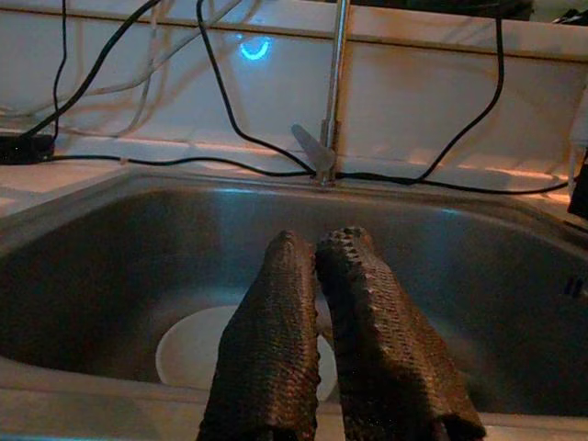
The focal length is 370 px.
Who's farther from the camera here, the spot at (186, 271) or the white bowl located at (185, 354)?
the spot at (186, 271)
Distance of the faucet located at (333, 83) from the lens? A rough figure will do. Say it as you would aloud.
forty-eight centimetres
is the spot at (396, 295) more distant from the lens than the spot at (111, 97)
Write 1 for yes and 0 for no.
0
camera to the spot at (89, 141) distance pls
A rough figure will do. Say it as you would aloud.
fifty-five centimetres
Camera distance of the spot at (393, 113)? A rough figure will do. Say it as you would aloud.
fifty-four centimetres
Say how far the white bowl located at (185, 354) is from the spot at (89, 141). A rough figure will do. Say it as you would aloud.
thirty-seven centimetres
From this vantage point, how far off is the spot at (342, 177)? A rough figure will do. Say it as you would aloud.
fifty-five centimetres
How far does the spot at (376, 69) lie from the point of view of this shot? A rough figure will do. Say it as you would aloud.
fifty-one centimetres
